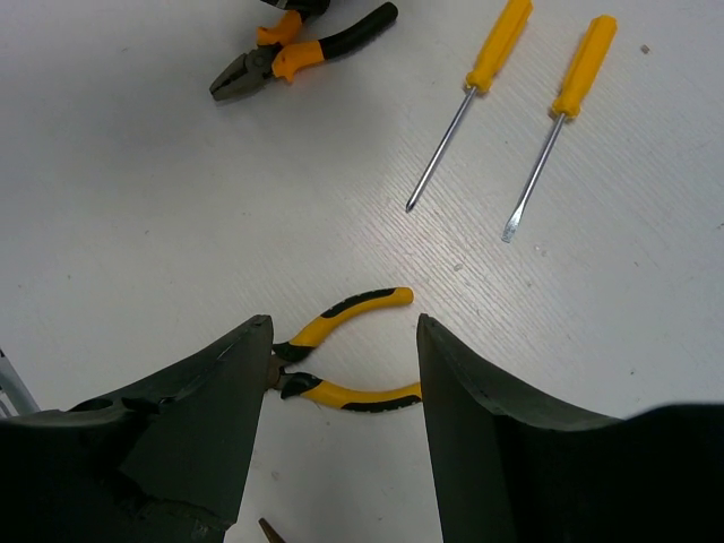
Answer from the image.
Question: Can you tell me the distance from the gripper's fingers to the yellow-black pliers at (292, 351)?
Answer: 14.2 centimetres

